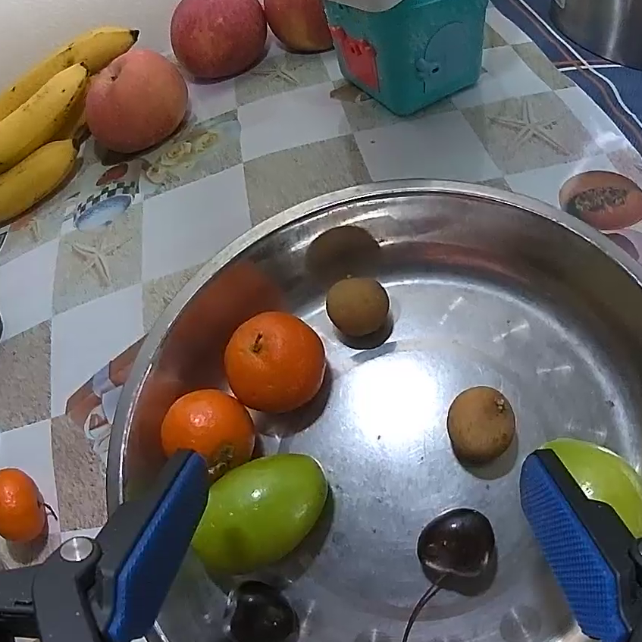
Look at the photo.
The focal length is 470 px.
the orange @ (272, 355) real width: 3.9 cm.
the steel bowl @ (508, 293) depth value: 19.7 cm.
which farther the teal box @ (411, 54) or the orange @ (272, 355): The teal box.
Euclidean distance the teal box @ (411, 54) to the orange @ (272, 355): 17.2 cm.
